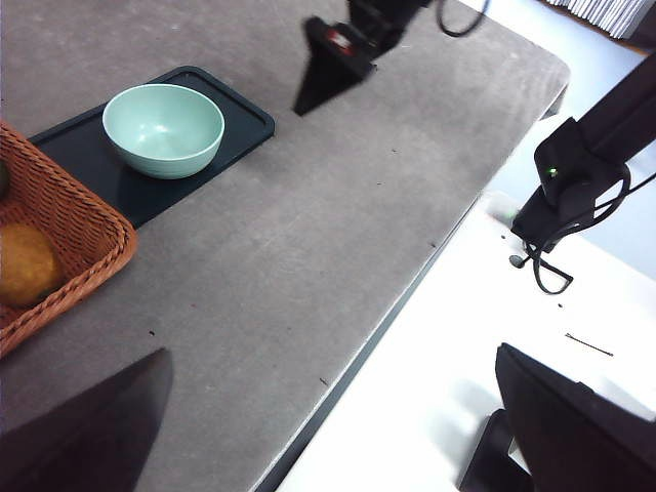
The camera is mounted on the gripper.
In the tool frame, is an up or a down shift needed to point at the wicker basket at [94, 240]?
Down
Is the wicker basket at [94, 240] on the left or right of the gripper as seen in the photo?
Left
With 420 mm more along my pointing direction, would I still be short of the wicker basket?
No
